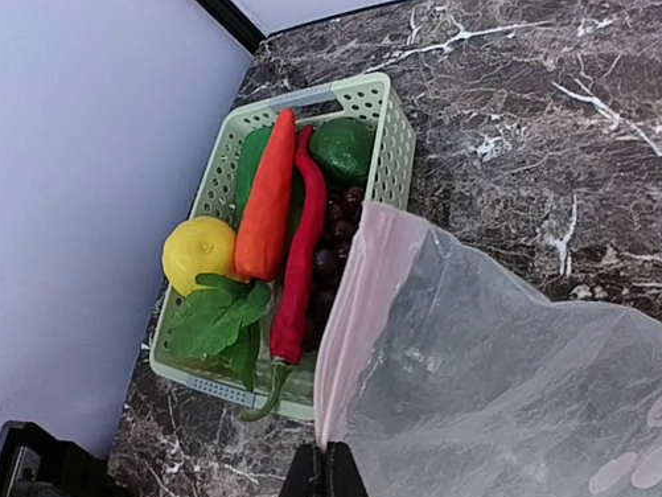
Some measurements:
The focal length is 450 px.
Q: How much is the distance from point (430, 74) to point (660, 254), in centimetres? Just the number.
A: 30.2
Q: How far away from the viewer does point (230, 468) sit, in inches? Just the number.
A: 16.0
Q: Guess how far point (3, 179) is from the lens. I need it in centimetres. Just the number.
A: 43.1
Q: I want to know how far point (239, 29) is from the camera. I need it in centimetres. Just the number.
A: 68.8
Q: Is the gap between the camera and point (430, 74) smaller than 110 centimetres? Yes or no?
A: Yes
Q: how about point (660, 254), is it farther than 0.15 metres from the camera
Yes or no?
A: Yes
